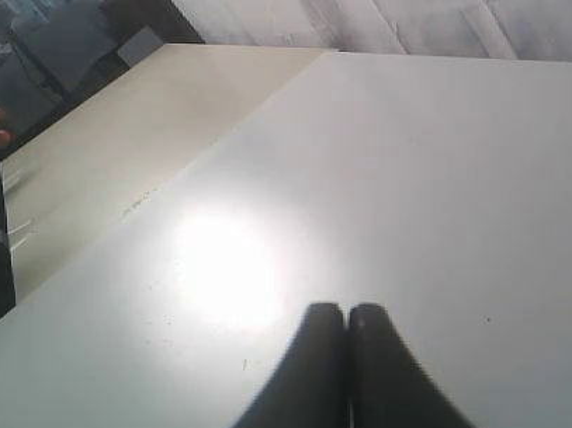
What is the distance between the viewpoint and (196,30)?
272.6 centimetres

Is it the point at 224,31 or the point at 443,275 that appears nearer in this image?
the point at 443,275

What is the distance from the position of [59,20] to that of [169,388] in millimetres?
4615

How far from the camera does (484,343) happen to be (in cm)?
49.0

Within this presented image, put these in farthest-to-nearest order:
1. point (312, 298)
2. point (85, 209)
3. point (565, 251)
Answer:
point (85, 209) → point (312, 298) → point (565, 251)

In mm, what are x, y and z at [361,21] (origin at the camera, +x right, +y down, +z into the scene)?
(140, -357, 1262)

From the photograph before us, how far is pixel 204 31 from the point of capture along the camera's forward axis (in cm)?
261.6

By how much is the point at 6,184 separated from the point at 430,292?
8.905 ft

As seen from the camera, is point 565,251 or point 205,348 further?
point 205,348

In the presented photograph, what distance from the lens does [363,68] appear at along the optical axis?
3.562 feet

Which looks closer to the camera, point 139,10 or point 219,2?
point 219,2

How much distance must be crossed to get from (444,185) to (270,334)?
22.1 cm

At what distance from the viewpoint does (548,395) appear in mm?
426

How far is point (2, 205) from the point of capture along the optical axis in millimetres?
2542

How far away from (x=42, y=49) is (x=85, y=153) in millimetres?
2892

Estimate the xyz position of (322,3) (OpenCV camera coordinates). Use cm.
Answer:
(7.2, -41.9, 135.6)

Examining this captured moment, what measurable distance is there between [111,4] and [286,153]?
426.9cm

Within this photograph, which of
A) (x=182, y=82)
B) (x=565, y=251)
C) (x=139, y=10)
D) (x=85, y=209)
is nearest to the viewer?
(x=565, y=251)

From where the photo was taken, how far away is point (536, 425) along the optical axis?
0.42 m

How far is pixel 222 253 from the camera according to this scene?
87.0 cm

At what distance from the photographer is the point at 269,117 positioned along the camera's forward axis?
46.69 inches

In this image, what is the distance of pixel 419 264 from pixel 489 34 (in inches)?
17.98

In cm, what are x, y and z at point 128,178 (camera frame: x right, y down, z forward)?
(-36.9, -8.4, 166.0)
